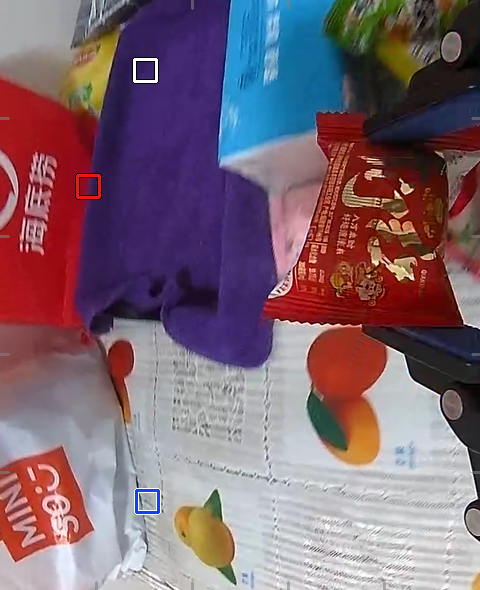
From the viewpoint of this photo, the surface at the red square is 39 cm away.
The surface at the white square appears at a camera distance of 40 cm.
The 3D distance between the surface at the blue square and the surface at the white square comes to 44 cm.
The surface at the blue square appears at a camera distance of 35 cm.
